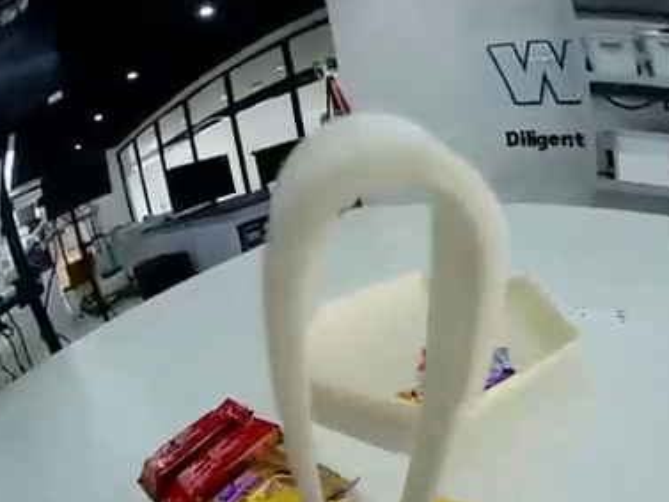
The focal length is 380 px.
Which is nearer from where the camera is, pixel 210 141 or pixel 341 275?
pixel 341 275

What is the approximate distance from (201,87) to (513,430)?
16.661ft

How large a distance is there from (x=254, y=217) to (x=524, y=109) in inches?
69.21

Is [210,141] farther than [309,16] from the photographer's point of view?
Yes

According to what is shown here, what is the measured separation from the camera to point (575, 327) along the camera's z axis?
0.686ft

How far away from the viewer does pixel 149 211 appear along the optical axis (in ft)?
17.821

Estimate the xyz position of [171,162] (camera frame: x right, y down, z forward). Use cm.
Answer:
(-240.6, -140.5, 510.7)

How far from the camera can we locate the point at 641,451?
0.137 meters

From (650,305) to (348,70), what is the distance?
9.065ft

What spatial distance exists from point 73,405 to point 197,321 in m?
0.203

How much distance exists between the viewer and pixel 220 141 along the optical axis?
14.483 feet

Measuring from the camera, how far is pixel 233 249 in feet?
7.091

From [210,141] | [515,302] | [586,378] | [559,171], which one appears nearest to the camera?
[586,378]

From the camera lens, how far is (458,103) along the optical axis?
2237mm

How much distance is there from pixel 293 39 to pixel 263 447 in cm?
397.0

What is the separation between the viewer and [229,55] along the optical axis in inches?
148.42

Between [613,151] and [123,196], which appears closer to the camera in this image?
[613,151]

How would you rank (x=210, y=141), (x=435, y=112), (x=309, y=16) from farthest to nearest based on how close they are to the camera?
(x=210, y=141) → (x=309, y=16) → (x=435, y=112)

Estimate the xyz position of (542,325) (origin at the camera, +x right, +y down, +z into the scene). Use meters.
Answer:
(0.161, 0.052, 0.255)

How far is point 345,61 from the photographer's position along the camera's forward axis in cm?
261.5

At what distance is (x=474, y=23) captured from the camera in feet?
6.543

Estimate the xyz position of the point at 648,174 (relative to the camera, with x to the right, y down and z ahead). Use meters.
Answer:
(1.473, -0.466, 1.313)

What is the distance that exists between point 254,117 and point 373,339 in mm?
4140
